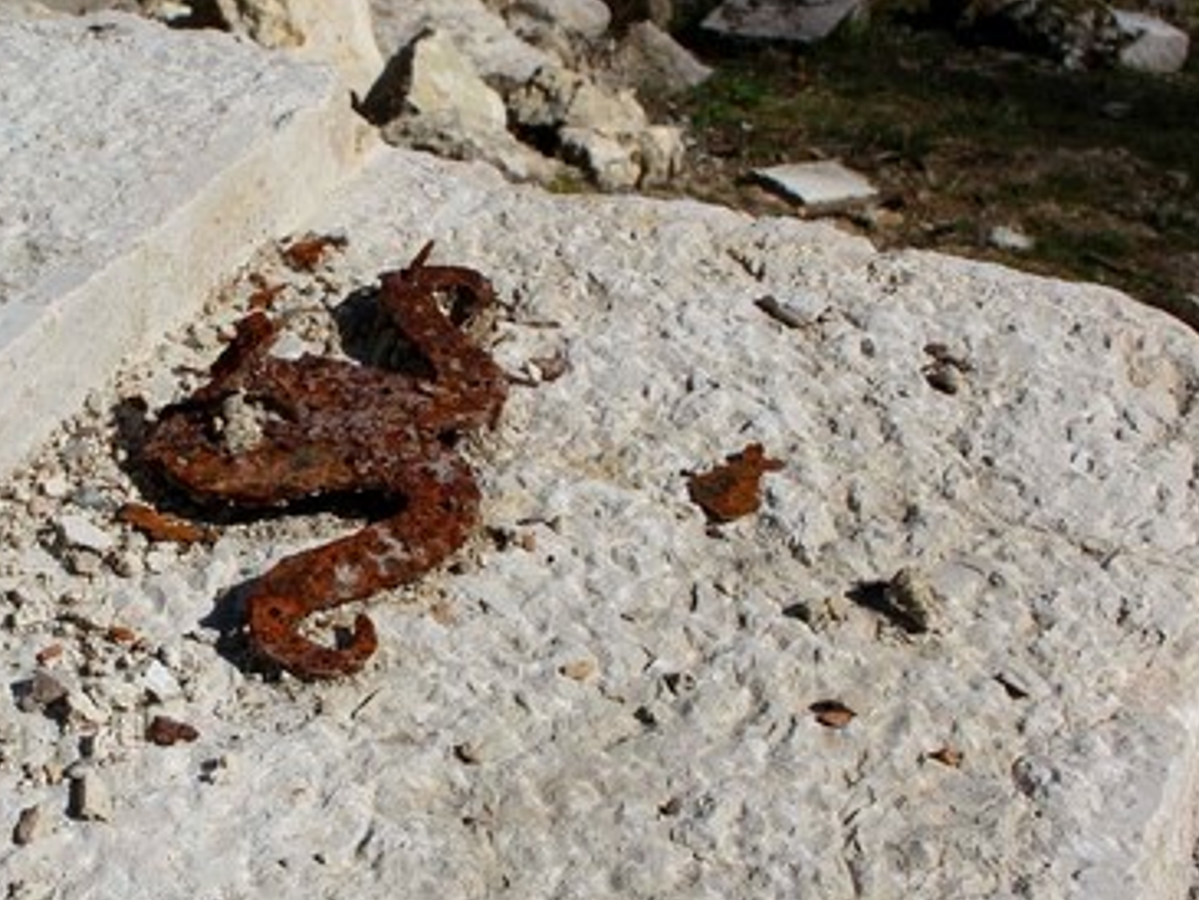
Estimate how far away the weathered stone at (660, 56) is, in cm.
750.4
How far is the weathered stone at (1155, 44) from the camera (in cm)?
790.2
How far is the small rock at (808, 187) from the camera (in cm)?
649.6
